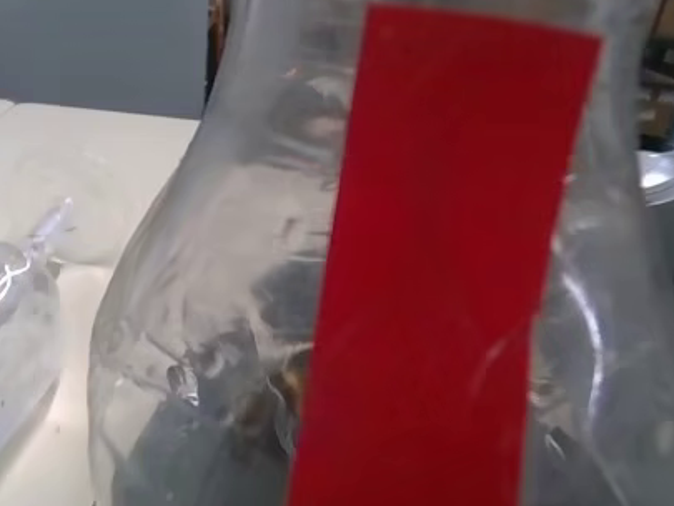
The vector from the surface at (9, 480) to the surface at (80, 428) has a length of 34 millimeters.
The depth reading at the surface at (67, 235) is 370 millimeters.
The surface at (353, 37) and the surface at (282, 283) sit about 27 millimeters from each other.
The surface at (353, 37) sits 67 millimeters from the camera.
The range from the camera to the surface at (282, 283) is 75 millimeters.
